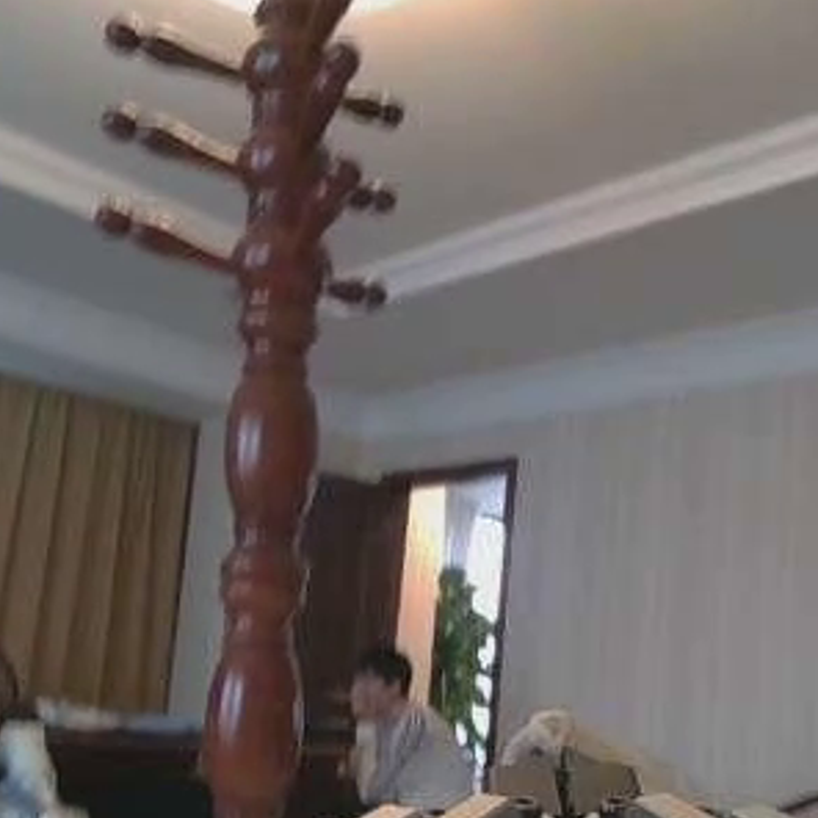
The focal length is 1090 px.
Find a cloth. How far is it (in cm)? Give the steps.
Location: (410, 761)
Edge pixels: (355, 757), (468, 757)
Apparent size = 468 − 355 = 113 px
Actual size ≈ 41.0 cm
Distance = focal length × actual size / apparent size = 1090 × 41.0 / 113 = 395.5 cm
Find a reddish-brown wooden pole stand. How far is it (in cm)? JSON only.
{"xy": [299, 75], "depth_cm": 95.6}
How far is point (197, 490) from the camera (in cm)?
560.1
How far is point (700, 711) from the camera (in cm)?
412.0
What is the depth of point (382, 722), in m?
3.808
